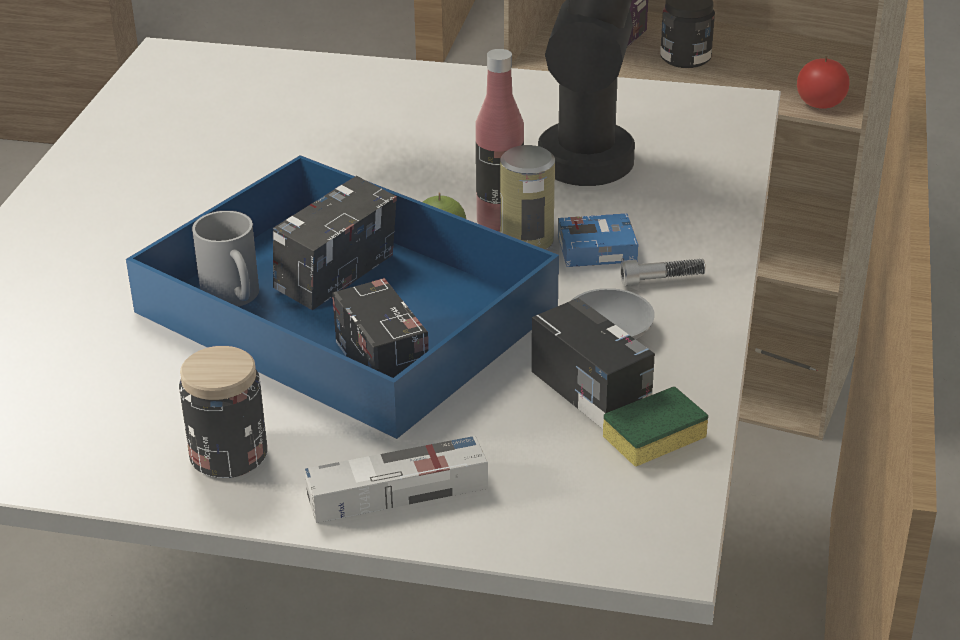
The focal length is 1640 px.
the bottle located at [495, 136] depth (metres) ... 2.0
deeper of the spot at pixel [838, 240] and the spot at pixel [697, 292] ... spot at pixel [838, 240]
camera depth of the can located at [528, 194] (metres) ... 2.0
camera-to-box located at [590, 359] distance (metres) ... 1.7
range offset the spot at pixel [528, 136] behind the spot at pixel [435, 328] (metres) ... 0.4
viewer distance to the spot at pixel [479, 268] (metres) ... 2.0
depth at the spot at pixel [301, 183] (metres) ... 2.1
